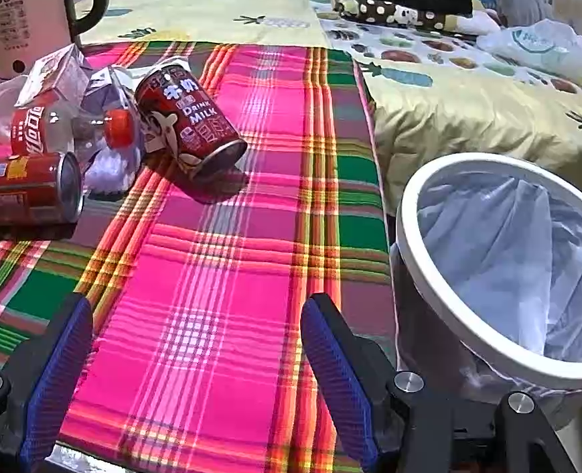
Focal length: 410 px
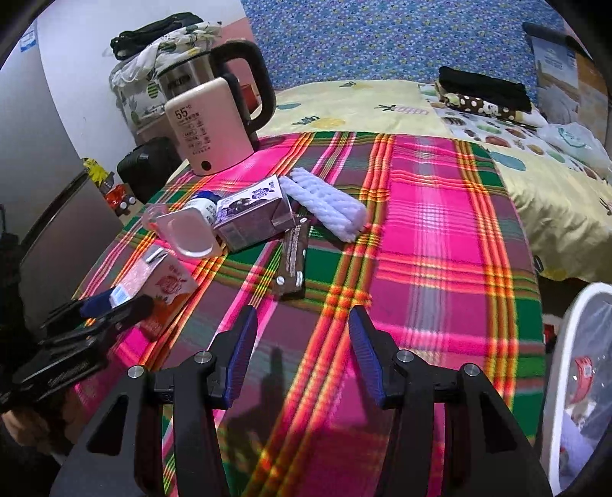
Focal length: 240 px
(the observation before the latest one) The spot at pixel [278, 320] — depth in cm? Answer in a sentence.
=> In camera coordinates, the spot at pixel [278, 320] has a depth of 22.5 cm.
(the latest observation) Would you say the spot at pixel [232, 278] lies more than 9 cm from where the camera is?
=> yes
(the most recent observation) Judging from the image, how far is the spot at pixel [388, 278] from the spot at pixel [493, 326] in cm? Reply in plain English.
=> Straight-line distance, the spot at pixel [388, 278] to the spot at pixel [493, 326]: 9.5 cm.
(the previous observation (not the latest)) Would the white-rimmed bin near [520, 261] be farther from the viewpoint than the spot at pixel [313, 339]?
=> yes
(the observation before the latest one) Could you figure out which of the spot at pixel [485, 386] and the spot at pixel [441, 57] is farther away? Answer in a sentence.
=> Comparing how far the spot at pixel [485, 386] and the spot at pixel [441, 57] are from the camera, the farther is the spot at pixel [441, 57].
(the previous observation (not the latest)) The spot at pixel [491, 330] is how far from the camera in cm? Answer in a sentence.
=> Looking through the camera, the spot at pixel [491, 330] is about 22.0 cm away.
